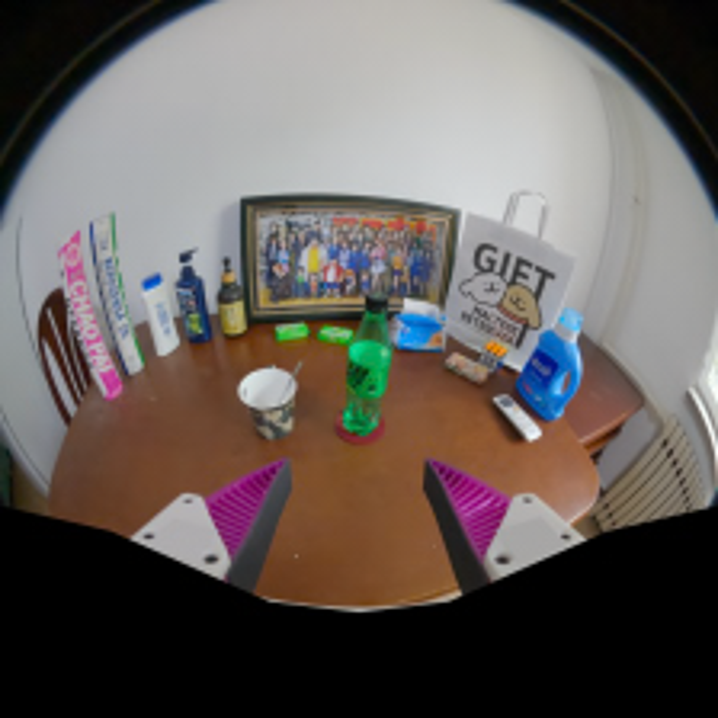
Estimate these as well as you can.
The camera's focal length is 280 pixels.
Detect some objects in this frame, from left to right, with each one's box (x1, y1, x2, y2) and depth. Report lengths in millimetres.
white bottle: [141, 272, 180, 356]; 519 mm
dark blue pump bottle: [176, 250, 212, 343]; 569 mm
brown pump bottle: [218, 256, 247, 337]; 649 mm
paper cup: [237, 369, 298, 439]; 473 mm
framed group photo: [240, 196, 458, 321]; 708 mm
green soda bottle: [343, 295, 391, 436]; 369 mm
blue tissue pack: [391, 314, 446, 353]; 694 mm
white gift bag: [446, 192, 574, 372]; 607 mm
white remote control: [494, 394, 542, 442]; 555 mm
blue detergent bottle: [516, 308, 583, 420]; 511 mm

